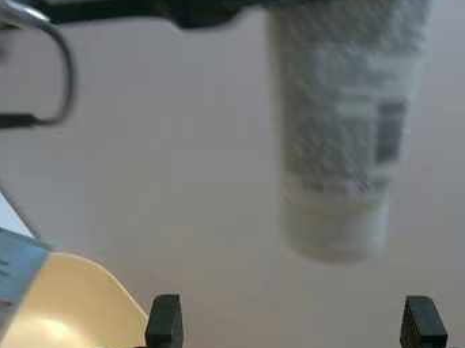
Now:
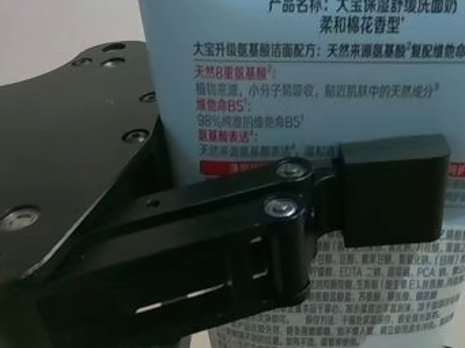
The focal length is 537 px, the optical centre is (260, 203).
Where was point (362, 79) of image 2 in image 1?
out of view
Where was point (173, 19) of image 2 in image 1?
out of view
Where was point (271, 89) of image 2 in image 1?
out of view
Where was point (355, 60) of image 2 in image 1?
out of view
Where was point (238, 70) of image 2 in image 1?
out of view
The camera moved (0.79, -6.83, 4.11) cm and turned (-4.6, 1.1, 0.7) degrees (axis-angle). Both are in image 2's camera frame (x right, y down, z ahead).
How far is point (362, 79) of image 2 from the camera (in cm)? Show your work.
Match in image 1: out of view, so can't triangulate
Depth ≈ 7.5 cm
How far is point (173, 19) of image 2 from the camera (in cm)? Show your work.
Match in image 1: out of view, so can't triangulate
Depth ≈ 7.5 cm
